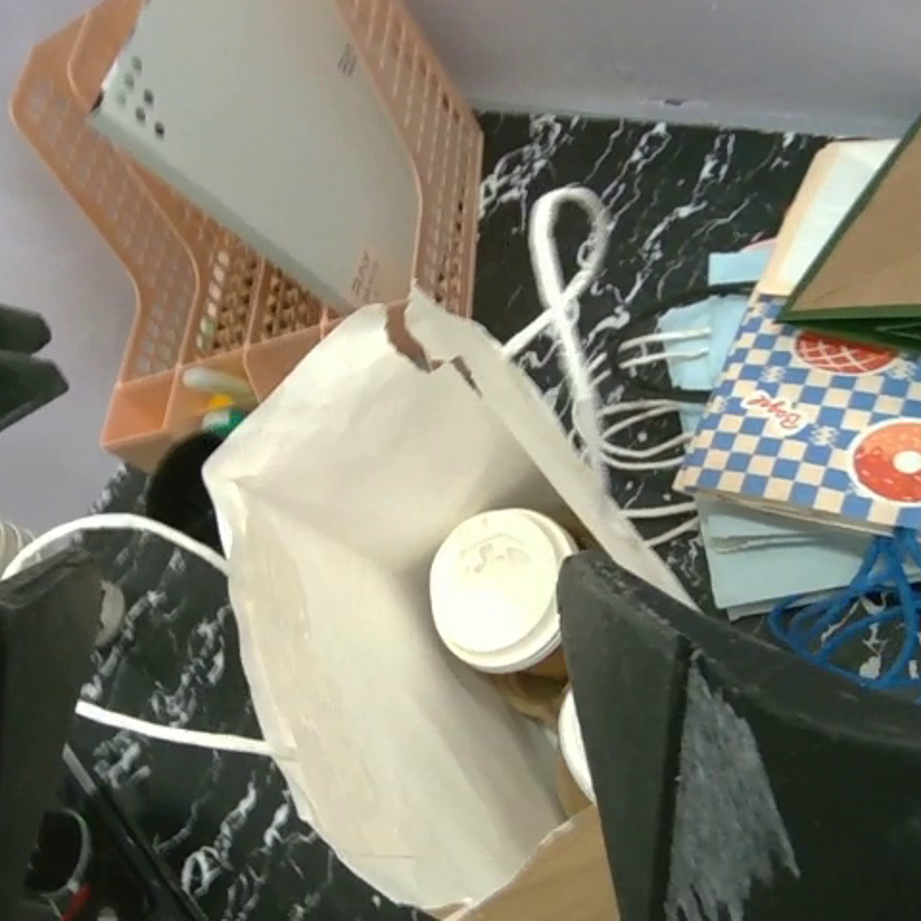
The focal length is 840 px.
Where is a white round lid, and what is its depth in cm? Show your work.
Pixel: (494, 574)
Edges: (483, 670), (511, 509)
Apparent size = √((511 − 483)² + (670 − 509)²) = 163 px
Real size ≈ 8.6 cm
Depth = focal length × real size ÷ apparent size = 840 × 8.6 ÷ 163 = 44.3 cm
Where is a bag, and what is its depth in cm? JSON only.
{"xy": [403, 436], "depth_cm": 40.7}
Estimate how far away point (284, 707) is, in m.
0.30
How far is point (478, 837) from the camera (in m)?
0.34
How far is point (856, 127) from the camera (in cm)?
57.0
